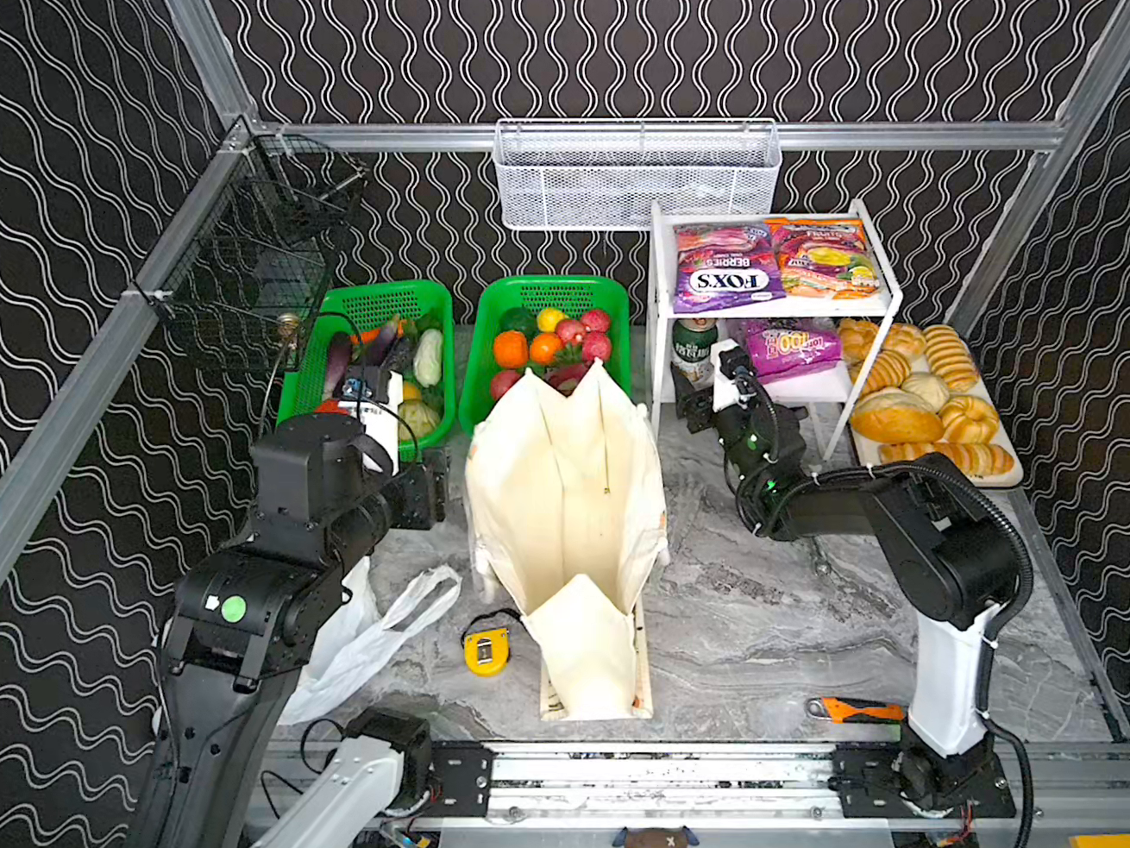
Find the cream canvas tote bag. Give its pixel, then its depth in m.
(564, 499), 0.989 m
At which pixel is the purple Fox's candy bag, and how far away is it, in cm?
(713, 265), 79.5 cm
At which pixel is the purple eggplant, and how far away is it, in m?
(342, 348), 1.163 m
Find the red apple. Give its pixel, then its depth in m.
(595, 344), 1.140 m
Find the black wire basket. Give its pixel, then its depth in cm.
(245, 281), 95.3 cm
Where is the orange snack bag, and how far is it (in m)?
(831, 260), 0.800 m
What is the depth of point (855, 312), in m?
0.79
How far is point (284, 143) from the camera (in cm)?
93.1
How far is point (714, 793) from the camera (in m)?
0.76
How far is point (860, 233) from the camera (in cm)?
84.7
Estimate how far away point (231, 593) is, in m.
0.40
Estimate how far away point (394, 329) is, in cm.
116.5
